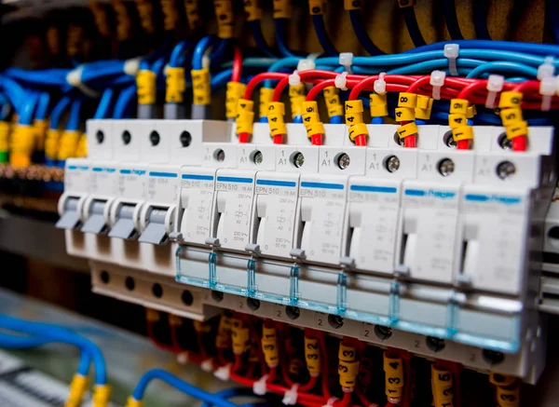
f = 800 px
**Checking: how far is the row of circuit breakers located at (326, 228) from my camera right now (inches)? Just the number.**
12

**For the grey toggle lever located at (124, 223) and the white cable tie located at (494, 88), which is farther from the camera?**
grey toggle lever

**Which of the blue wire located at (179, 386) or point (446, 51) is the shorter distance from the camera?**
point (446, 51)

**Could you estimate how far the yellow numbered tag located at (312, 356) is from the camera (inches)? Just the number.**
13

